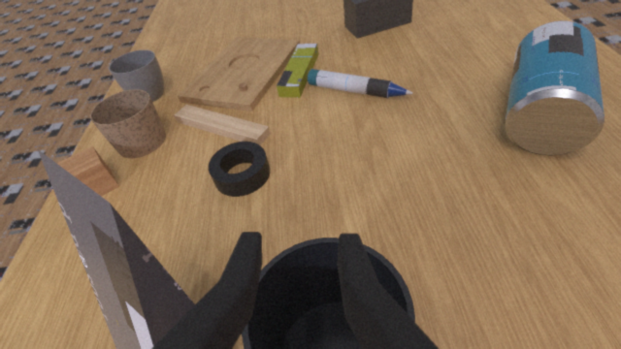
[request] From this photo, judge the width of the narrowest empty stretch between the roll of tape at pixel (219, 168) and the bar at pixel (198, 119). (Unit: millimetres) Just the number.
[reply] 13
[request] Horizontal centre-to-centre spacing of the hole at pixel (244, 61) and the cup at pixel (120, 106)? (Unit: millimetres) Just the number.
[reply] 168
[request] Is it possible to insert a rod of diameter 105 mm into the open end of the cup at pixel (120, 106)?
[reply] No.
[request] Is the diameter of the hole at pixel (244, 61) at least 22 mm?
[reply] Yes.
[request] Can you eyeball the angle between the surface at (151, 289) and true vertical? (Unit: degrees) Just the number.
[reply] 0
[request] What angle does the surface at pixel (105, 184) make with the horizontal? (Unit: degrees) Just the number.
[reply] 90
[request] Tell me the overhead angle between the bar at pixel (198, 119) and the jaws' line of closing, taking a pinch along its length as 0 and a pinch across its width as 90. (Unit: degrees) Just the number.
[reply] 29
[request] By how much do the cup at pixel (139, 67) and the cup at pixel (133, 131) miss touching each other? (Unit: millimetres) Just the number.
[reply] 38
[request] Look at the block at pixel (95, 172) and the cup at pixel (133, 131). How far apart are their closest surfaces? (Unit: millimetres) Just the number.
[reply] 16
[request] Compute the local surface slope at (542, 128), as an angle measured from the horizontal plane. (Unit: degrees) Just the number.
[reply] 90
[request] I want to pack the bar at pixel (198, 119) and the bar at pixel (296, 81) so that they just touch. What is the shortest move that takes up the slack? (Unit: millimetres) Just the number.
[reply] 60
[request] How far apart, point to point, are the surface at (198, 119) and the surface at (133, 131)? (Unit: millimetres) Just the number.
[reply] 68
